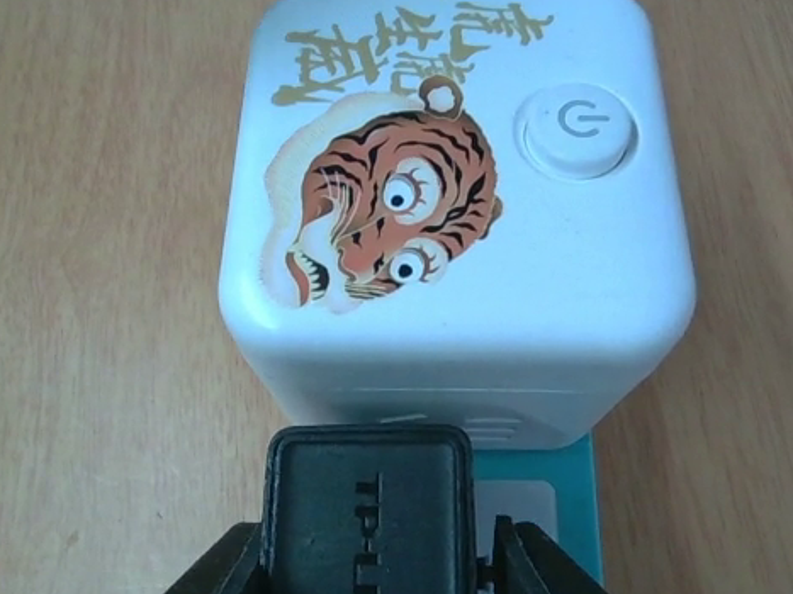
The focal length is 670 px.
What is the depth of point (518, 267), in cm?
7.6
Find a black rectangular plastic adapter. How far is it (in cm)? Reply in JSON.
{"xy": [369, 547], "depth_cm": 8.0}
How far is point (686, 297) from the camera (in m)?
0.07
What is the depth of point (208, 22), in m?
0.22
